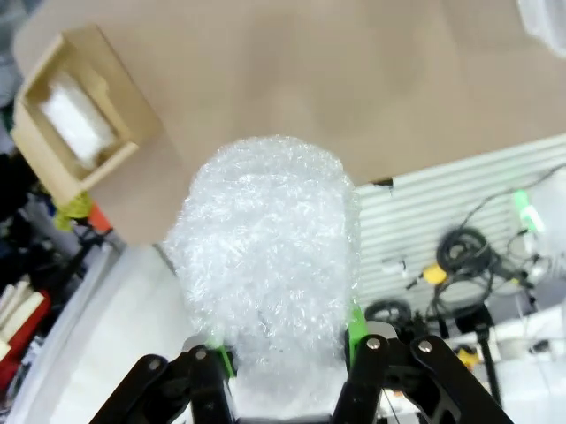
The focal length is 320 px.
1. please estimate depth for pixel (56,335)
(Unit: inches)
The depth is 55.5 in.
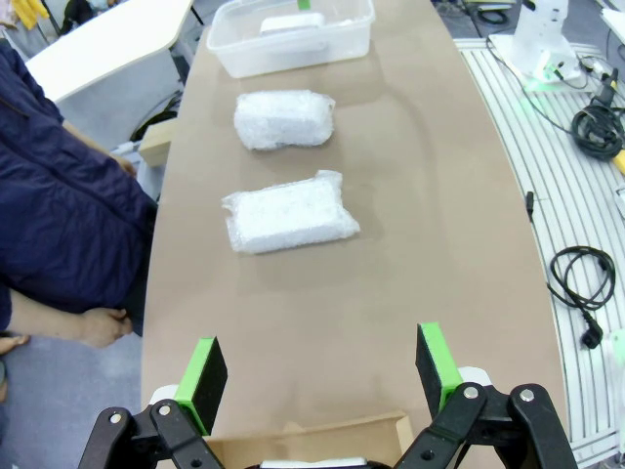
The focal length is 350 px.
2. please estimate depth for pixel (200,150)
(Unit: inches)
The depth is 24.3 in.
